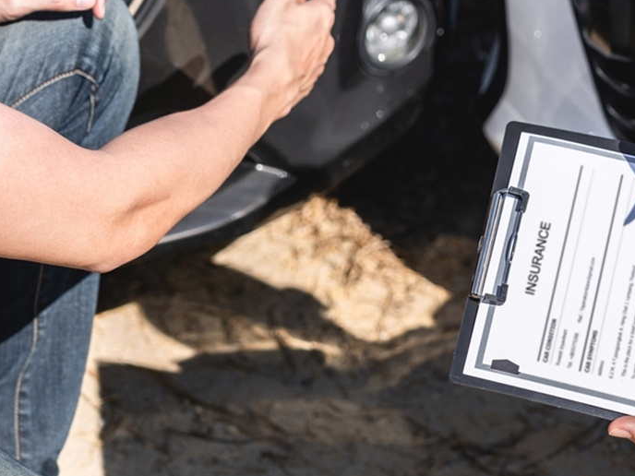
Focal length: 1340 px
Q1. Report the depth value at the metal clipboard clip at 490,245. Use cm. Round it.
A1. 98cm

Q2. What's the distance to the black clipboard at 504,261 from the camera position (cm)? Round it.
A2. 98cm

